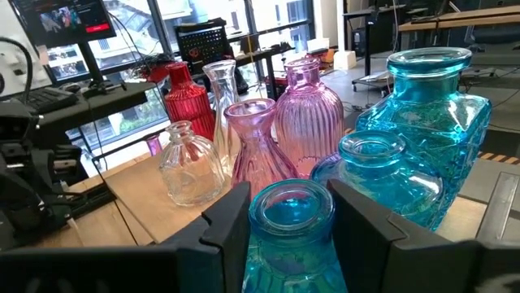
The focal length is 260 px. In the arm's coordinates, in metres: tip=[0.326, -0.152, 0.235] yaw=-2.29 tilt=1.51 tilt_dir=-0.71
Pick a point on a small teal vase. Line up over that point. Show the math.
Small teal vase: pixel (374, 163)
Going straight down, the gripper lands at: (291, 191)
Offset right in the picture ≈ 0.043 m
Offset up in the picture ≈ 0.025 m
Picture right, in the arm's axes = (cos(yaw), sin(yaw)) = (cos(-2.29), sin(-2.29)) = (-0.659, -0.752)
Picture up, in the arm's axes = (-sin(yaw), cos(yaw)) = (0.752, -0.659)
Move = offset right × picture right + offset up × picture up = 0.043 × (-0.659, -0.752) + 0.025 × (0.752, -0.659) = (-0.010, -0.049) m
Target = tip + move = (0.326, -0.152) + (-0.010, -0.049) = (0.316, -0.201) m
Length of the move = √((-0.010)² + (-0.049)²) = 0.050 m
Lined up before the move (within 0.02 m)? 0.050 ≥ 0.02, so no
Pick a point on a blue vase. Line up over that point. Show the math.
Blue vase: pixel (437, 117)
Going straight down, the gripper lands at: (291, 191)
Offset right in the picture ≈ 0.094 m
Offset up in the picture ≈ 0.058 m
Picture right, in the arm's axes = (cos(yaw), sin(yaw)) = (cos(-2.29), sin(-2.29)) = (-0.659, -0.752)
Picture up, in the arm's axes = (-sin(yaw), cos(yaw)) = (0.752, -0.659)
Move = offset right × picture right + offset up × picture up = 0.094 × (-0.659, -0.752) + 0.058 × (0.752, -0.659) = (-0.018, -0.109) m
Target = tip + move = (0.326, -0.152) + (-0.018, -0.109) = (0.308, -0.261) m
Length of the move = √((-0.018)² + (-0.109)²) = 0.110 m
Lined up before the move (within 0.02 m)? 0.110 ≥ 0.02, so no
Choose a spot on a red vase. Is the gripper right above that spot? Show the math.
Red vase: pixel (187, 98)
Going straight down, the gripper lands at: (291, 191)
Offset right in the picture ≈ -0.119 m
Offset up in the picture ≈ 0.257 m
Picture right, in the arm's axes = (cos(yaw), sin(yaw)) = (cos(-2.29), sin(-2.29)) = (-0.659, -0.752)
Picture up, in the arm's axes = (-sin(yaw), cos(yaw)) = (0.752, -0.659)
Move = offset right × picture right + offset up × picture up = -0.119 × (-0.659, -0.752) + 0.257 × (0.752, -0.659) = (0.272, -0.080) m
Target = tip + move = (0.326, -0.152) + (0.272, -0.080) = (0.598, -0.232) m
Length of the move = √(0.272² + (-0.080)²) = 0.284 m
Lined up (within 0.02 m)? 0.284 ≥ 0.02, so no
